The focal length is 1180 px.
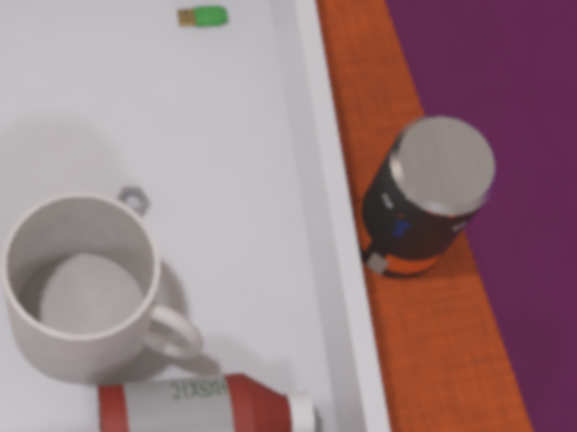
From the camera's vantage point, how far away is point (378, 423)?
686mm

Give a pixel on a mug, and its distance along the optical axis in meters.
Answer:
[86, 290], 0.759 meters

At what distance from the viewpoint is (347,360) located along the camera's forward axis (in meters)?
0.72

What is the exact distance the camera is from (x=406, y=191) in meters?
0.70

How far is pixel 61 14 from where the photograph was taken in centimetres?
83.8

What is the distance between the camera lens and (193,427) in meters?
0.68

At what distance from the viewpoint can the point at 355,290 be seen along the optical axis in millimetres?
716

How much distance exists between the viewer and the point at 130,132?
81.1cm
